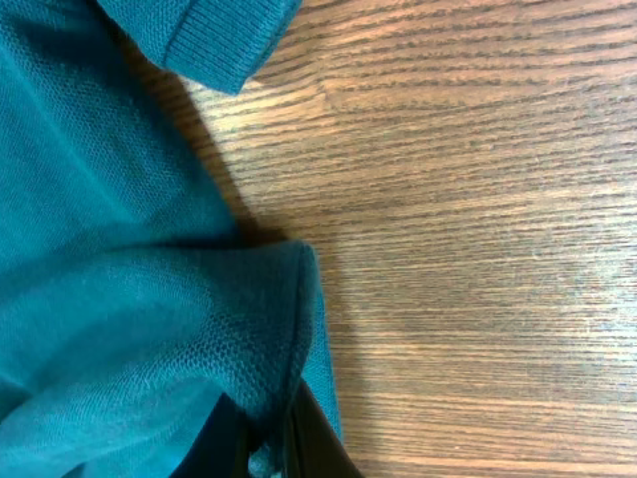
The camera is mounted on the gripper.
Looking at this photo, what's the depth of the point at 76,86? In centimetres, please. 11.2 cm
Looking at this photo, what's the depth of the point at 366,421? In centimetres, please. 15.6 cm
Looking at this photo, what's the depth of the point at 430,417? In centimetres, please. 15.1 cm
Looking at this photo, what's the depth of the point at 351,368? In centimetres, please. 14.9 cm
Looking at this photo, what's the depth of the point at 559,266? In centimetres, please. 12.4 cm
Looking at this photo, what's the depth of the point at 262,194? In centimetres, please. 12.9 cm
